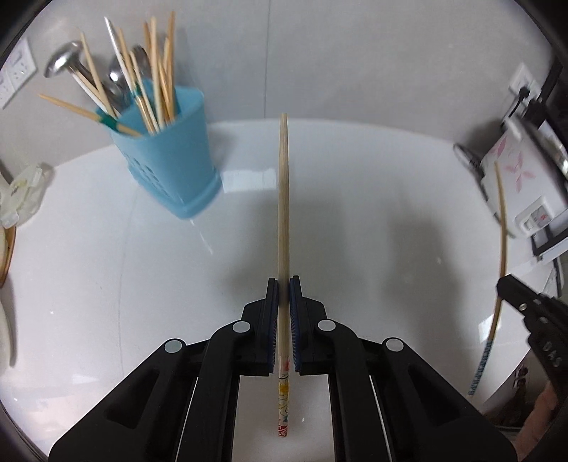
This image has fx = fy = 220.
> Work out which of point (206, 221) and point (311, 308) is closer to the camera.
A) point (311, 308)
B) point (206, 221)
A)
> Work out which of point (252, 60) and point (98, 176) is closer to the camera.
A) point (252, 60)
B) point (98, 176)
A)
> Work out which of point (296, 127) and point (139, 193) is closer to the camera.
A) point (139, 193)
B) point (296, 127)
A)
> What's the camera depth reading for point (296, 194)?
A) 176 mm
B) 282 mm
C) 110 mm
B)
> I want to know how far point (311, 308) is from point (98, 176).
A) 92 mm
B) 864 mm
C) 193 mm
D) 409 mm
D)
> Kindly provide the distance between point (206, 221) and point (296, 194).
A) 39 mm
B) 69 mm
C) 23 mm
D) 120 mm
D)
